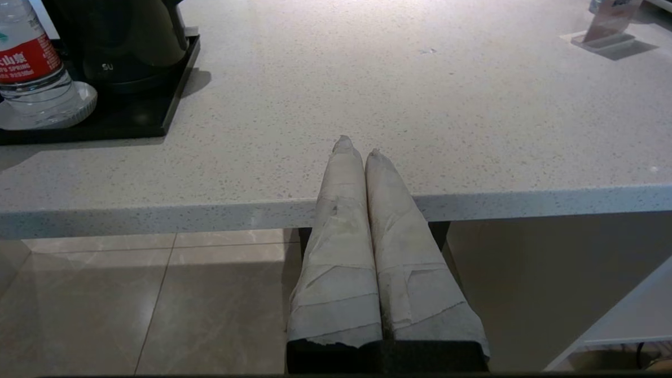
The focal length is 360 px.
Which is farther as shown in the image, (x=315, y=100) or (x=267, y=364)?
(x=267, y=364)

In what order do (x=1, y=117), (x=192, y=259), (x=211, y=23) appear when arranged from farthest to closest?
(x=192, y=259)
(x=211, y=23)
(x=1, y=117)

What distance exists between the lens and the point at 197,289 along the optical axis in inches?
47.76

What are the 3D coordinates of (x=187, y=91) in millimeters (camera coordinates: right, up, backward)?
(-186, 121, -449)

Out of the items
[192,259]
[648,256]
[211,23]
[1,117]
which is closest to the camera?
[1,117]

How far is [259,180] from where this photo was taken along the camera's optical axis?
0.330 meters

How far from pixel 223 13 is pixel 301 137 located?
39.7 cm

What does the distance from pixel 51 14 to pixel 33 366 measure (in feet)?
3.650

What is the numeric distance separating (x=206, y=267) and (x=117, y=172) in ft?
3.302

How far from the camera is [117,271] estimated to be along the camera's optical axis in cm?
125.1

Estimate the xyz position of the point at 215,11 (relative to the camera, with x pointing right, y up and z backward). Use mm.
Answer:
(-216, 319, -642)

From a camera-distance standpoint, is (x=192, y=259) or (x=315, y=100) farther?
(x=192, y=259)

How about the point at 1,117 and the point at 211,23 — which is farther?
the point at 211,23

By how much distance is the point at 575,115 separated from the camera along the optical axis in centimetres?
39.7

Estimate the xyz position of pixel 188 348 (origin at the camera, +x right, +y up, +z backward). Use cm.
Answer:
(-44.4, -48.1, -108.0)

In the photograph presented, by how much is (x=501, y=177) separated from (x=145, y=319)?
118.8 centimetres

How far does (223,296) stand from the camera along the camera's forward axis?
1.199 m

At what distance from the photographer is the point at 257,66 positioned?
19.34 inches

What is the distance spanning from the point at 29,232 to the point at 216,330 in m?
0.898

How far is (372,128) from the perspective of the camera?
385mm

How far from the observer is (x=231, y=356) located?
106.7cm

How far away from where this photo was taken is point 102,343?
108.2cm

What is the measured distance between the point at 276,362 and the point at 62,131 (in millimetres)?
901
